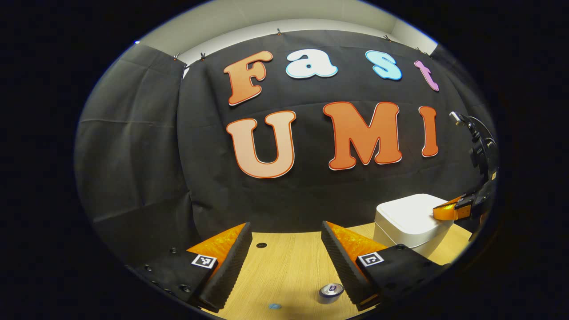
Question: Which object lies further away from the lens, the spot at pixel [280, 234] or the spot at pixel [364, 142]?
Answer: That would be the spot at pixel [280, 234].

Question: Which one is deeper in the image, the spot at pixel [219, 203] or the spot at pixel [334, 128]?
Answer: I think the spot at pixel [219, 203].

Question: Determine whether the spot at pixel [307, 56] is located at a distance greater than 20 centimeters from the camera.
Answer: Yes

